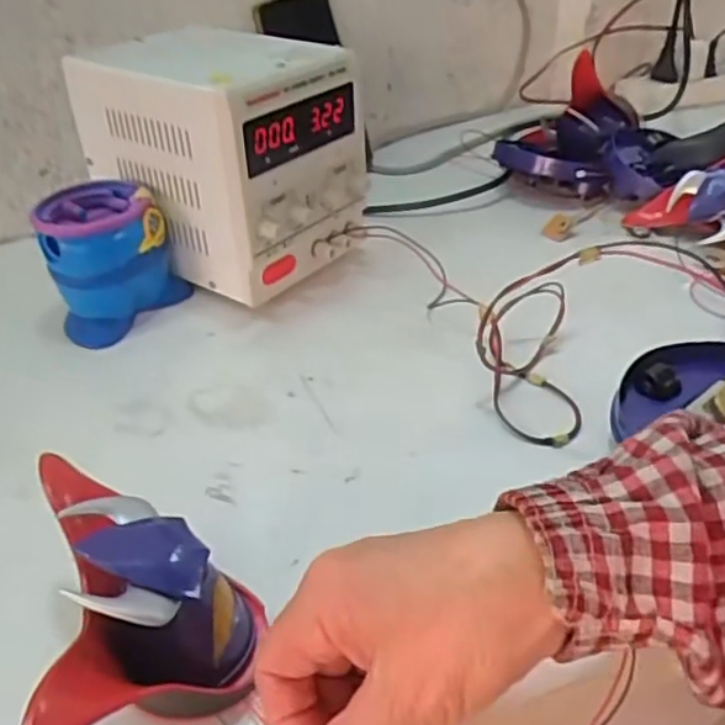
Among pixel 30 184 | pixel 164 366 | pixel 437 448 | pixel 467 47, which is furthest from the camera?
pixel 467 47

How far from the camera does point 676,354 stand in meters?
0.413

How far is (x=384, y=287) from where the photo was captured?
553 mm

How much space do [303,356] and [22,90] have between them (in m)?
0.319

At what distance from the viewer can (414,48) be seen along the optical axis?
0.763 meters

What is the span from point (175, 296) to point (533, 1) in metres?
0.601

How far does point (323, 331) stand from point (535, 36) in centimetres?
61.3

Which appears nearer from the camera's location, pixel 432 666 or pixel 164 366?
pixel 432 666

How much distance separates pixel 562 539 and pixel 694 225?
43.6cm

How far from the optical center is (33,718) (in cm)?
22.5

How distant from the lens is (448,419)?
0.426 metres

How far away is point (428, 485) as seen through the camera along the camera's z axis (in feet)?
1.263

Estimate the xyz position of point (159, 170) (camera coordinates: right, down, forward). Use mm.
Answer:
(-137, -130, 503)

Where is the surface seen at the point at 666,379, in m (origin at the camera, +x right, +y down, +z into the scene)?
(0.165, 0.009, 0.403)

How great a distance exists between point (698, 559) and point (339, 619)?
0.349 feet

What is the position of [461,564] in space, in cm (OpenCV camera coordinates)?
(3.0, 6.1, 22.4)

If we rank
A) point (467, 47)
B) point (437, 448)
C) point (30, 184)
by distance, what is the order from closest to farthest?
point (437, 448) → point (30, 184) → point (467, 47)

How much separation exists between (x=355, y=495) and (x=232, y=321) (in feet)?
0.621

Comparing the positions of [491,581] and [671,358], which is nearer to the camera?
[491,581]

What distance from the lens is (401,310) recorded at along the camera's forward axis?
1.730ft

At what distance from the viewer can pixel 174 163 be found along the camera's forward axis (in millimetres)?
491

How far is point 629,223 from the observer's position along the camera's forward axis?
60.6 cm

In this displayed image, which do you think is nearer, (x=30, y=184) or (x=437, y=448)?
(x=437, y=448)
